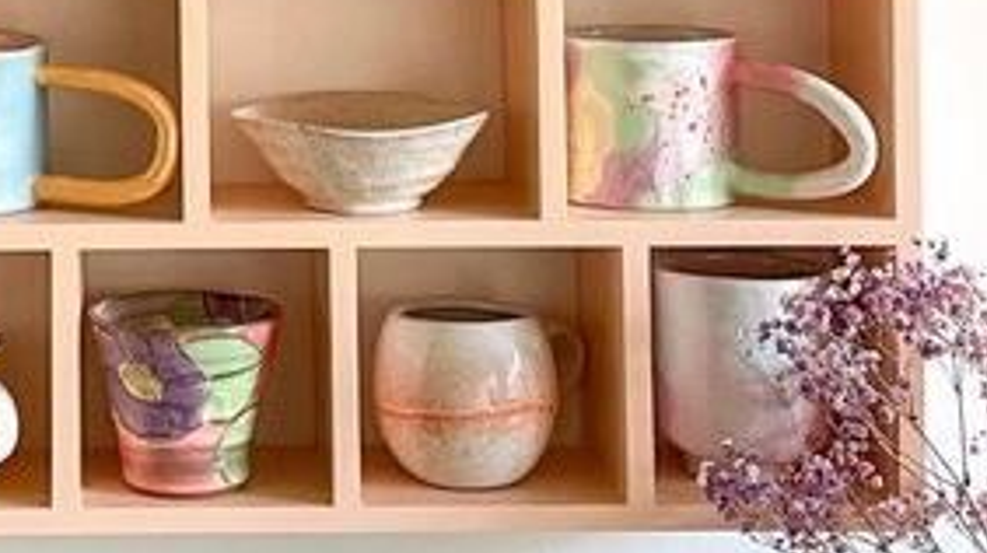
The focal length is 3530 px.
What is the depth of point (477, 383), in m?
1.457
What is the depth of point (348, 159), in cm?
143.7
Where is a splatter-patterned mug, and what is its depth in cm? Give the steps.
Pixel: (694, 124)
Edge pixels: (568, 99), (880, 155)
Apparent span = √((880 - 568)² + (155 - 99)²) = 317 px
Real span ≈ 13.1 cm
Distance = focal length × real span / apparent span = 3530 × 13.1 / 317 = 145.9 cm
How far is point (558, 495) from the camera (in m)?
1.469
